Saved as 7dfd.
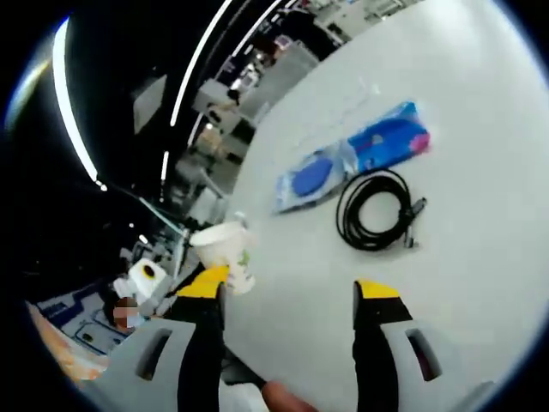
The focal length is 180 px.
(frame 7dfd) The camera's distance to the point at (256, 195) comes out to 58.5 cm.
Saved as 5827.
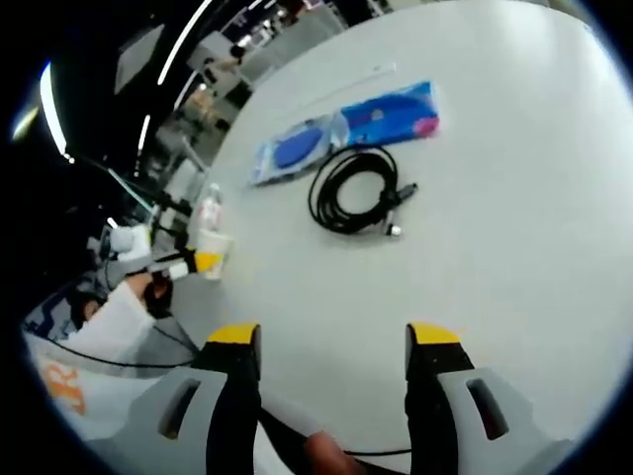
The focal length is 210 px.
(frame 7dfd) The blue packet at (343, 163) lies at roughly 27.0 cm from the camera.
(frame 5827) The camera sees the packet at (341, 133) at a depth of 26.9 cm.
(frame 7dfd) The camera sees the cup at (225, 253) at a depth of 18.6 cm.
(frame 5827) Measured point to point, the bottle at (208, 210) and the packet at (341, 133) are 34.5 cm apart.
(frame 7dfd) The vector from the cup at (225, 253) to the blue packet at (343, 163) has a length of 21.2 cm.
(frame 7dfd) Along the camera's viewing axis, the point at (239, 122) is 307.8 cm out.
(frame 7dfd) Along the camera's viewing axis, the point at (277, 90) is 99.4 cm out.
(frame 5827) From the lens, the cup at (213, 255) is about 32.8 cm away.
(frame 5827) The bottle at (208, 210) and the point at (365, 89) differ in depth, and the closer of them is the point at (365, 89).
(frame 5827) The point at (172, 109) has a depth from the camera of 282.8 cm.
